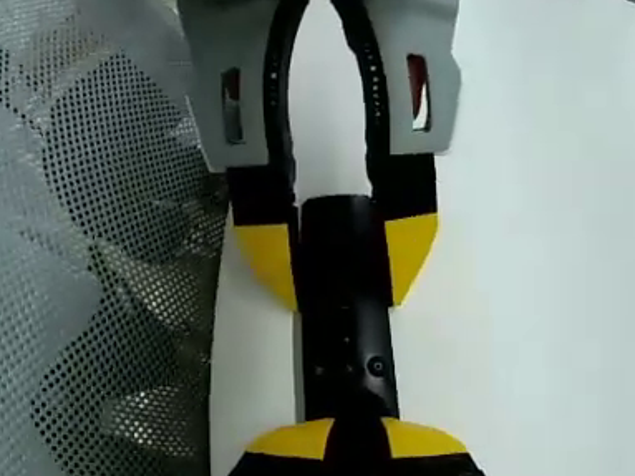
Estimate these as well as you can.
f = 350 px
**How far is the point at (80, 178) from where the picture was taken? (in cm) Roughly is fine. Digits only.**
15

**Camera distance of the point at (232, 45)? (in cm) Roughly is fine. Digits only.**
10

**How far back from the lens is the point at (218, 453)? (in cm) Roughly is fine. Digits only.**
13

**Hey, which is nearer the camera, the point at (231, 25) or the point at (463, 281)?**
point at (231, 25)

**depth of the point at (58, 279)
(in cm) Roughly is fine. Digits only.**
13

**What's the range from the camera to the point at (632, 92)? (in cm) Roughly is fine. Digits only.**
23

